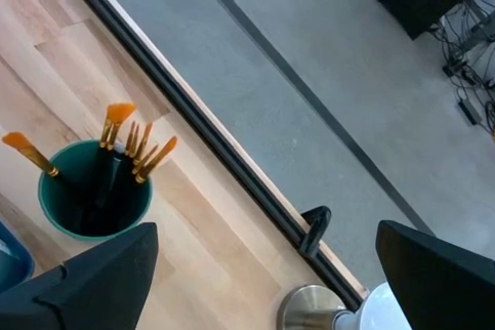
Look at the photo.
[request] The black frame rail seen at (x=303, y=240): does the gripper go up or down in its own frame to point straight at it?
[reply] Down.
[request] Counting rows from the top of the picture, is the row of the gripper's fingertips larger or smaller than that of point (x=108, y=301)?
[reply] Smaller.
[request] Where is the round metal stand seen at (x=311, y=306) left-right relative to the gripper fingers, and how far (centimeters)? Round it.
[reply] 7 cm to the right.
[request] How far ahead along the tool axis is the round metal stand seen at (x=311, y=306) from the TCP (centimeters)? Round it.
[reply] 25 cm.
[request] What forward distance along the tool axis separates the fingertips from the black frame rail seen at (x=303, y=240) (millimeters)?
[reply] 305 mm.
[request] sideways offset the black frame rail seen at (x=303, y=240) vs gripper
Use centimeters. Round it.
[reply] 7 cm to the right.
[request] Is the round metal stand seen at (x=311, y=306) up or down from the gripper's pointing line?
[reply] Down.
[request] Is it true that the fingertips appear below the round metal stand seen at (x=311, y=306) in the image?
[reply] No.
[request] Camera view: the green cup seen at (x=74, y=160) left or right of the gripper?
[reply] Left.
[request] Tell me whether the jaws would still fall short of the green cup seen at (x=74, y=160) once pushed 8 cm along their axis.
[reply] Yes.
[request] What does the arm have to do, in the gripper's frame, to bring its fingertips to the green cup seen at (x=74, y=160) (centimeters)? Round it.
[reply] 16 cm to the left; 3 cm down; 18 cm forward.
